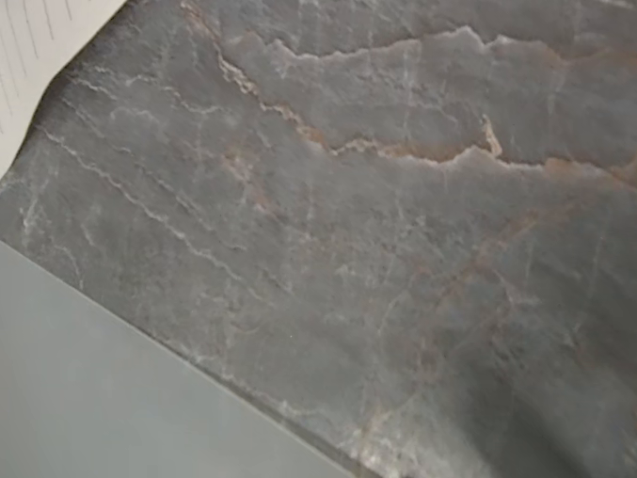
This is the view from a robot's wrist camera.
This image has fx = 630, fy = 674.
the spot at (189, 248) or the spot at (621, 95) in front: spot at (621, 95)
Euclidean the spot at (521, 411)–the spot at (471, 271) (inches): 1
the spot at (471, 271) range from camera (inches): 5
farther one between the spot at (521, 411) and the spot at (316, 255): spot at (316, 255)
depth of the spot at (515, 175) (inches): 4
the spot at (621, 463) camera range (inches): 4
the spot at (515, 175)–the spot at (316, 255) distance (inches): 2
